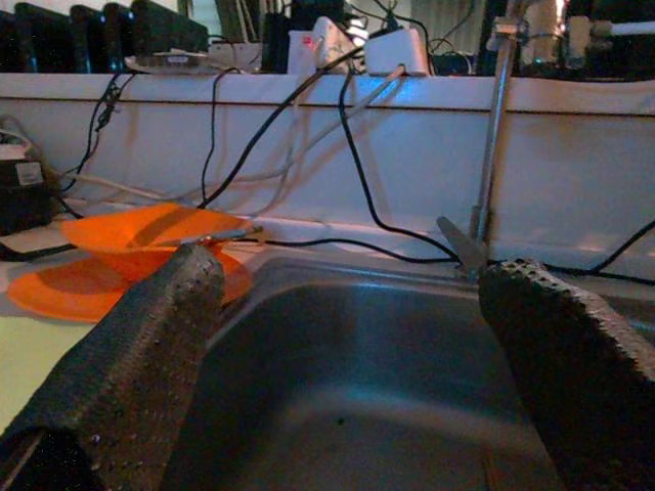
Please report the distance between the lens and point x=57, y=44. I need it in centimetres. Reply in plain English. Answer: Relative to the camera, point x=57, y=44 sits at a depth of 69.7 centimetres.
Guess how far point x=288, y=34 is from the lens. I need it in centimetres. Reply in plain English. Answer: The range from the camera to point x=288, y=34 is 59.1 centimetres.
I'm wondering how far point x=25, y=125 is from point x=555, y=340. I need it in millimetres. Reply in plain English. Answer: The distance of point x=555, y=340 from point x=25, y=125 is about 834 millimetres.
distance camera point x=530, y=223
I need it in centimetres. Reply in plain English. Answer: Point x=530, y=223 is at a depth of 50.0 centimetres.
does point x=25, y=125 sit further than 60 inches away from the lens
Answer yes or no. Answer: no
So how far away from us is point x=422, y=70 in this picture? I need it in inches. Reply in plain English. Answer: Point x=422, y=70 lies at roughly 18.2 inches from the camera.
